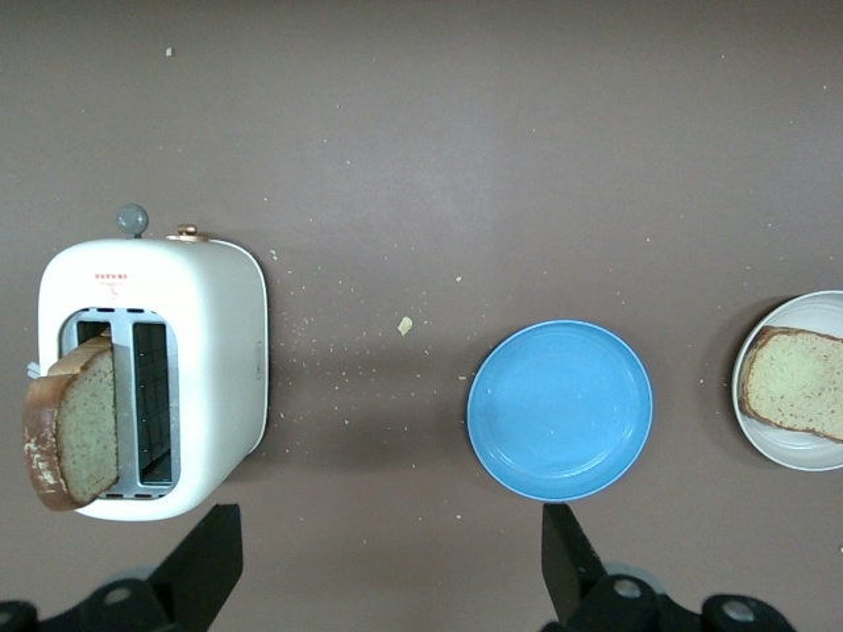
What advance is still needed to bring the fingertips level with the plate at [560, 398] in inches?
15.2
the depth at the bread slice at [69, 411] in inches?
13.0
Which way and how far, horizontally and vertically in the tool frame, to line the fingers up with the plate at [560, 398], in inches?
6.1 right, then 2.2 down
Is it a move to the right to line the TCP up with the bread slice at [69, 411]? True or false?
false
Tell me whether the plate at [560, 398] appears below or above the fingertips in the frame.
above
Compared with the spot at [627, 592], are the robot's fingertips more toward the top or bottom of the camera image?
top
